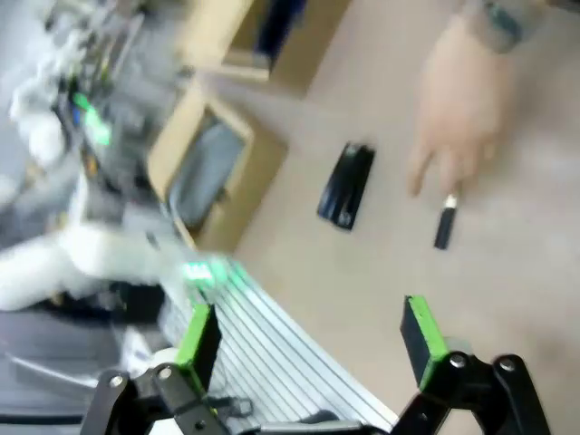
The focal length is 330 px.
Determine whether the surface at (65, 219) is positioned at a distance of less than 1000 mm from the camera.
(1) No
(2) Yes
1
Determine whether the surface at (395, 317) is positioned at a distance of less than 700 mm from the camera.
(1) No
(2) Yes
2
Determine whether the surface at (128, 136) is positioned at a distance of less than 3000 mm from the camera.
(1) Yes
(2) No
1
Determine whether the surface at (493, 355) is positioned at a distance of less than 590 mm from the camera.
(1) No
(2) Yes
2
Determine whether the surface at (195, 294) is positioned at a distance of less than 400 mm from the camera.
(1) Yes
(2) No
2
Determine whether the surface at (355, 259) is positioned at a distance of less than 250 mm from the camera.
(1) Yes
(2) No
2
